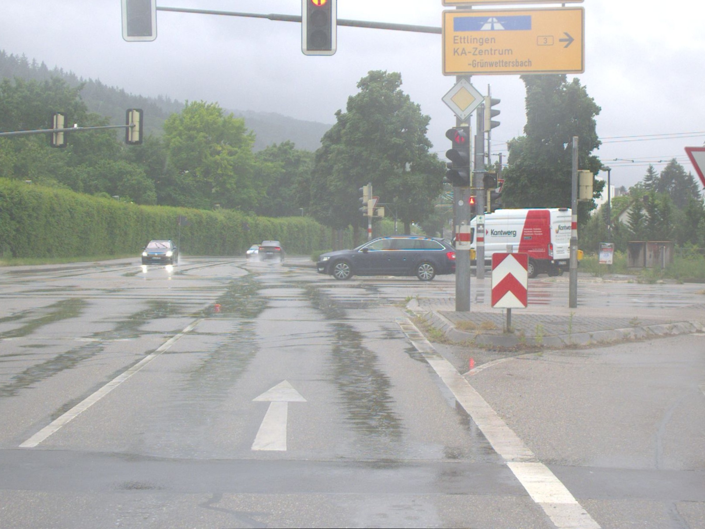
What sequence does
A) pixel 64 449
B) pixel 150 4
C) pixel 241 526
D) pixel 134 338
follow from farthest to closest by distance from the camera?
pixel 150 4 > pixel 134 338 > pixel 64 449 > pixel 241 526

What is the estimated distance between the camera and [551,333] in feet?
67.0

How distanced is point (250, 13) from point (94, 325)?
7533mm

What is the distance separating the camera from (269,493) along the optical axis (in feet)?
28.4

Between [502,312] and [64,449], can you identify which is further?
[502,312]

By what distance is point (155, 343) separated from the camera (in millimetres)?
19854

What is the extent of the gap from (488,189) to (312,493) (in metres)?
12.4

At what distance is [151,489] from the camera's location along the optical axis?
883cm

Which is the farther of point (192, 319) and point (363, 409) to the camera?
point (192, 319)

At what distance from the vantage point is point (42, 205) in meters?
75.3

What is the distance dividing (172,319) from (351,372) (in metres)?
5.13

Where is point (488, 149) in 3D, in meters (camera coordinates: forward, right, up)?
(20.75, 1.87, 1.57)

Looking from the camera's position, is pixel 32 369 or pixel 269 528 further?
pixel 32 369

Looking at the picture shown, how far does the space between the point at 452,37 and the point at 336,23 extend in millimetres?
2155

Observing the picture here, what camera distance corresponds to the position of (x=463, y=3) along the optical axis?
27.8 metres

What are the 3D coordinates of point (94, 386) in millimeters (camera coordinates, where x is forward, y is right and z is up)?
(14406, -2460, -1159)

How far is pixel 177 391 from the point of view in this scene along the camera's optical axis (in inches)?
561

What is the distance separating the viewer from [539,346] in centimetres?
2042

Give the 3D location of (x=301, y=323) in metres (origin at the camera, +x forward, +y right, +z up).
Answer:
(24.16, -0.82, -0.94)

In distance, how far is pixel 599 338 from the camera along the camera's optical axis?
2102 centimetres

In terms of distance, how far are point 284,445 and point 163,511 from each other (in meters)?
2.60

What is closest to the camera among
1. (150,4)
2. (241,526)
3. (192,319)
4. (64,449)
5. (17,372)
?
(241,526)

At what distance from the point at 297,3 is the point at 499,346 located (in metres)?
10.1
